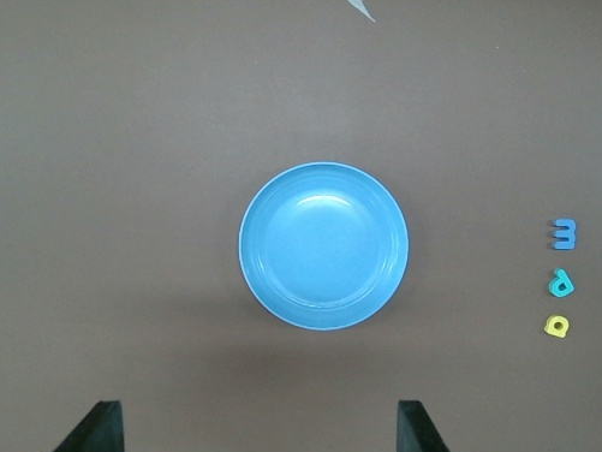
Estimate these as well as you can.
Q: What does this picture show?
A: A blue plate sits on a plain grey-brown surface with three small colorful letters to its right, a bit of something pale at the top edge, and two dark gripper fingers at the bottom.
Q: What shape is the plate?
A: Round, like a circle
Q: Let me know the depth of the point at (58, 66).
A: 22 inches
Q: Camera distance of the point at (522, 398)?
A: 23 inches
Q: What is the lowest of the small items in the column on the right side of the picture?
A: It is a small yellow toy letter.
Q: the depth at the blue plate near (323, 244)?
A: 22 inches
